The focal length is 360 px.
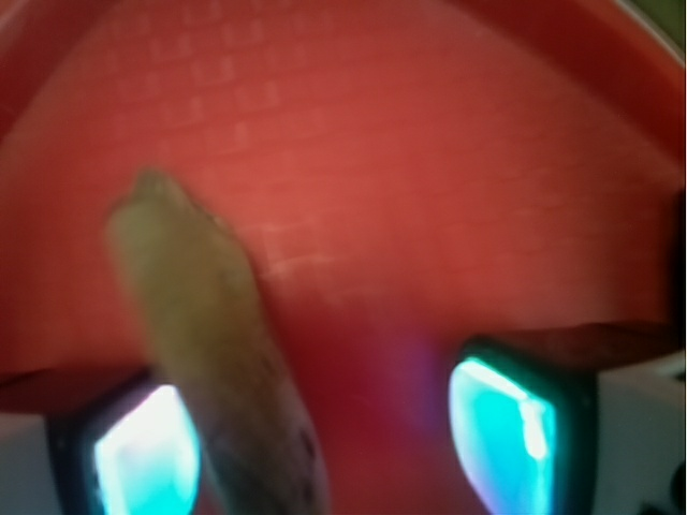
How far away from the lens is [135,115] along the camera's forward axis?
81 mm

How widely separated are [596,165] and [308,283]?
0.078m

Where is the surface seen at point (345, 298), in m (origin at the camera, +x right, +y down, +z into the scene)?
(0.004, 0.008, 0.080)

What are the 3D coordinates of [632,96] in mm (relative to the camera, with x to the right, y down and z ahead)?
(76, -41, 79)

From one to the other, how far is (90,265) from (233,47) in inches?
2.40

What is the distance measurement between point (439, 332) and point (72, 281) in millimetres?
83

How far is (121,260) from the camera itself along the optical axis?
75mm

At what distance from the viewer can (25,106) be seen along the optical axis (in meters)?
0.075

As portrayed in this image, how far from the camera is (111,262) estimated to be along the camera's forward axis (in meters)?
0.076

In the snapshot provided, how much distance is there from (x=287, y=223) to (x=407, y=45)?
0.178ft

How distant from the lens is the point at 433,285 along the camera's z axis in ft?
0.266

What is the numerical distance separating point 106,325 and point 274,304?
36mm

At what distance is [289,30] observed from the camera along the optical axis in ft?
0.275

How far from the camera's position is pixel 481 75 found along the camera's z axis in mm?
86

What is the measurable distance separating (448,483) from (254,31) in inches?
4.53

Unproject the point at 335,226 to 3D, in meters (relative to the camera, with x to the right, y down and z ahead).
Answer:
(0.002, -0.008, 0.081)

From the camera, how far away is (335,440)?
7.7cm

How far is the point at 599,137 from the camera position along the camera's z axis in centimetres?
8.5
